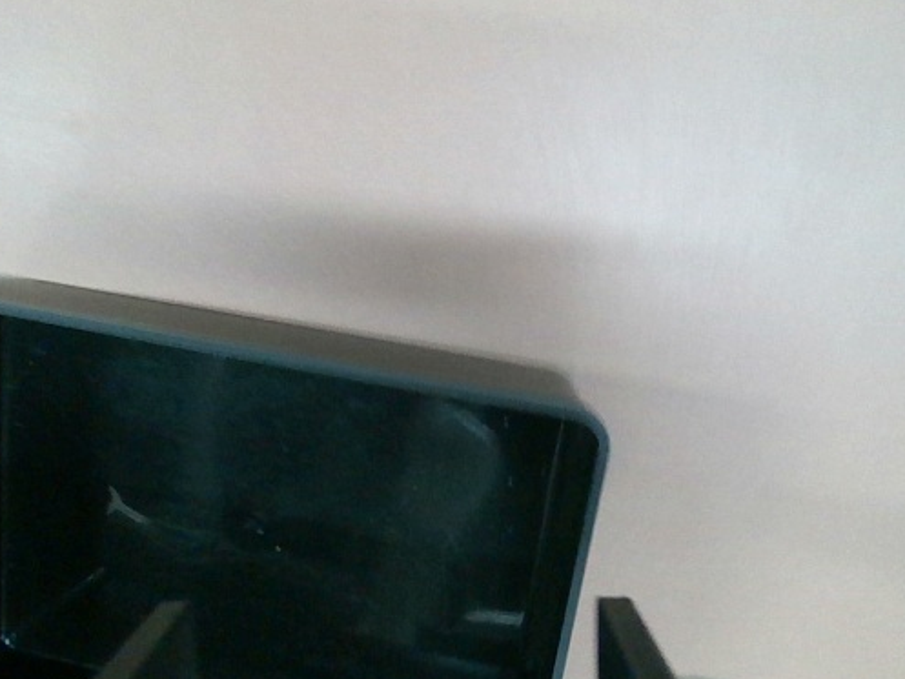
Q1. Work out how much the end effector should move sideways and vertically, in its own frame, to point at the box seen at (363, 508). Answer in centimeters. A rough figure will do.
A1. left 3 cm, down 4 cm

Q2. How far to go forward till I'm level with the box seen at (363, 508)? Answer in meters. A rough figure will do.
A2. about 0.20 m

